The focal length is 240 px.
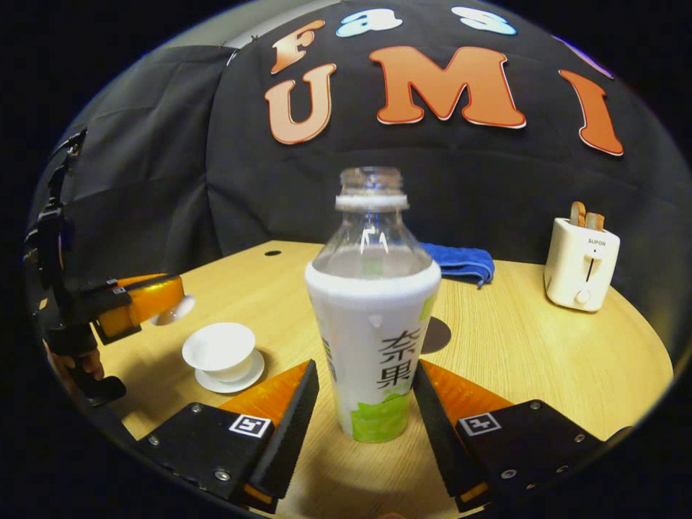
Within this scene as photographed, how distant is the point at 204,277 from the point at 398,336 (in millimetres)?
592

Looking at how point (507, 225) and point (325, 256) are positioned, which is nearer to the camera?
point (325, 256)

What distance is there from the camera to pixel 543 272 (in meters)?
0.380

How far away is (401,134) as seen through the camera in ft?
1.449

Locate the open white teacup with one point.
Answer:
(220, 347)

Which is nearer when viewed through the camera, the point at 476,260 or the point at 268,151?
the point at 476,260

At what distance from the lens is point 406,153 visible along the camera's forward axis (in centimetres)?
45.8

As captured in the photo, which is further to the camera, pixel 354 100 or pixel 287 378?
pixel 354 100

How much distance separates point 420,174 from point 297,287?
38.1 cm

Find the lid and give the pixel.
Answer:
(179,310)

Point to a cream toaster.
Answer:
[580,272]

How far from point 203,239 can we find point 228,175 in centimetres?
30.9

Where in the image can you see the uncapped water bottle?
(371, 303)

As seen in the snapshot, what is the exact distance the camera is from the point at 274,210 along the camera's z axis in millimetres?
725

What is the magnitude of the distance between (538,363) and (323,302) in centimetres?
27.3

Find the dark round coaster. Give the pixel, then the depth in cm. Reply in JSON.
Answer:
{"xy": [438, 335], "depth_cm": 26.1}

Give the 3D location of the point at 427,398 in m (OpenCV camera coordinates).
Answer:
(0.043, 0.086, 0.099)

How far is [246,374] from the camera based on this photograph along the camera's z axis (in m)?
0.203

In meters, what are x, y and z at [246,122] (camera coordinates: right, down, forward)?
(-0.370, -0.561, 0.637)

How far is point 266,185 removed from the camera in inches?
27.60

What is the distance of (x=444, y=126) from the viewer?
0.383m

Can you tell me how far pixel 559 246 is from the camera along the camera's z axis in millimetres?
262
